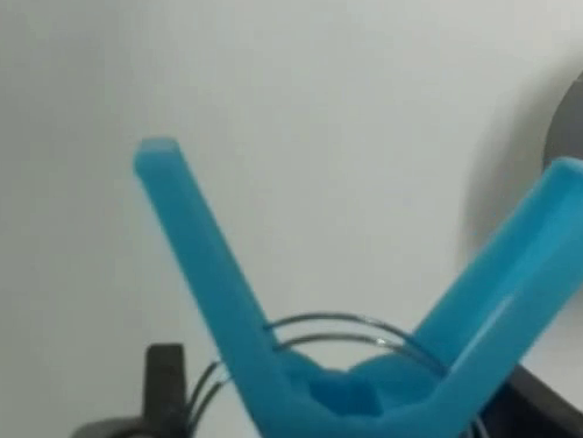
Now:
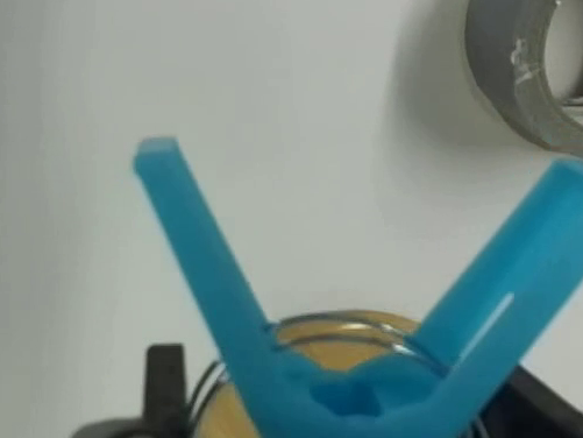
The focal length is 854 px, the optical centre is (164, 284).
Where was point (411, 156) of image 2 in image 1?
hidden
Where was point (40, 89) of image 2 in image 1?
[82, 232]
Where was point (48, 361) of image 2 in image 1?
out of view
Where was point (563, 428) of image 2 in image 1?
on the gripper
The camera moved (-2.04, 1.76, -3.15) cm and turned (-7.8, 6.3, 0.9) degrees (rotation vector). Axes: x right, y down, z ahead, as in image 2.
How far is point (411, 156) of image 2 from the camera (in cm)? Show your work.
Same point in image 1: hidden, so can't triangulate
Depth ≈ 42.3 cm
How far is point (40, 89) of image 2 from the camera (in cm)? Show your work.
Same point in image 1: (82, 232)
Lens distortion: small
Without the rotation = (82, 232) rotated by (7.8, -6.3, -0.9) degrees = (-18, 114)
Shift in x = -18 - 40 = -58 px
Pixels from centre = -18 - 164 = -182 px
Depth = (focal length * move right - pixels from centre * move ahead) / shift = (854 * (-2.04) - (-182) * (-3.15)) / (-58) = (-1742.16 - 573.3) / (-58) = -2315.46 / (-58) = 39.9 cm
